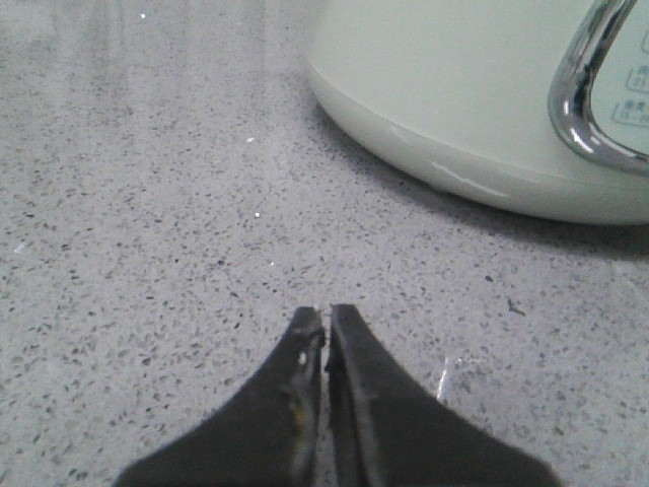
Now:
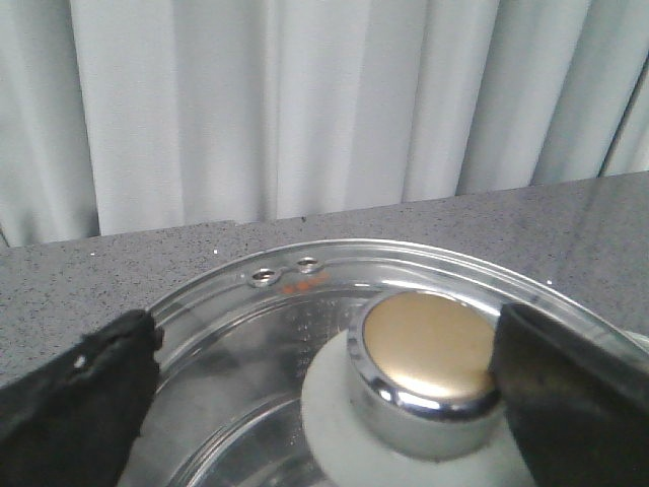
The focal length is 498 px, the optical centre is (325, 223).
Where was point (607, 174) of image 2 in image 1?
out of view
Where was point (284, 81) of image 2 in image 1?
out of view
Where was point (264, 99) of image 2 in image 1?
out of view
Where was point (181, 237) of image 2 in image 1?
out of view
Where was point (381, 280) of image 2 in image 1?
out of view
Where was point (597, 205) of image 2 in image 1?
out of view
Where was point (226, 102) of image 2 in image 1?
out of view
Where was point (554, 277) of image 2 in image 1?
out of view
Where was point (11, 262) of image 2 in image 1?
out of view
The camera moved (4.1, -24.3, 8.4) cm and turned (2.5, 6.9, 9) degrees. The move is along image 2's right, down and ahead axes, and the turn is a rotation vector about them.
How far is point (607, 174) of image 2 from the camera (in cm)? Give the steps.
Match in image 1: out of view, so can't triangulate
Estimated depth ≈ 68.9 cm
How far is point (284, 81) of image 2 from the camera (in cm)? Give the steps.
Match in image 1: out of view, so can't triangulate
Estimated depth ≈ 47.4 cm
